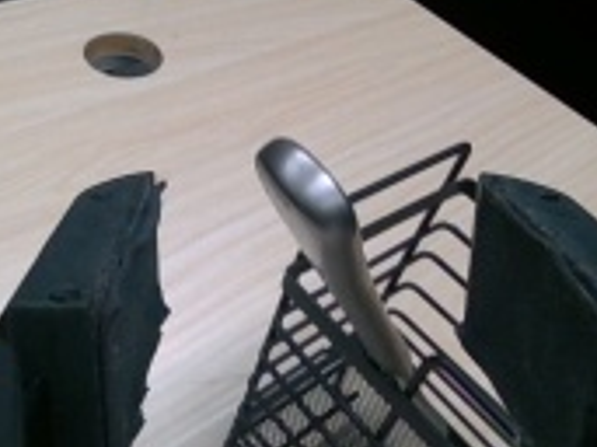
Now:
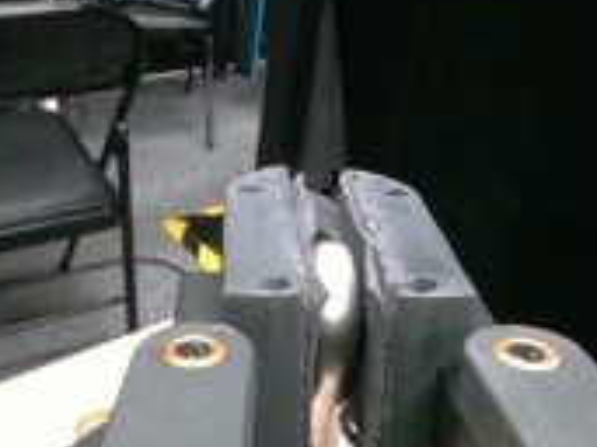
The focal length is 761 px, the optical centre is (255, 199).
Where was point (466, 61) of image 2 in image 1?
out of view
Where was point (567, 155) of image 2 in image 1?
out of view
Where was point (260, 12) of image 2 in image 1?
out of view
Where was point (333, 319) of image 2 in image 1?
moved
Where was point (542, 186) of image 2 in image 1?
out of view
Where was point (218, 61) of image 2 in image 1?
out of view
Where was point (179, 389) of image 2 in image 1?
on the gripper
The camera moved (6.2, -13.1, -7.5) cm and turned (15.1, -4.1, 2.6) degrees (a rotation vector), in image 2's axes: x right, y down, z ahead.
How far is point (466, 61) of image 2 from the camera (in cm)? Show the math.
Same point in image 1: out of view, so can't triangulate
Estimated depth ≈ 142.9 cm
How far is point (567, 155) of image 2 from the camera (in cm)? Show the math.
Same point in image 1: out of view, so can't triangulate
Estimated depth ≈ 130.1 cm
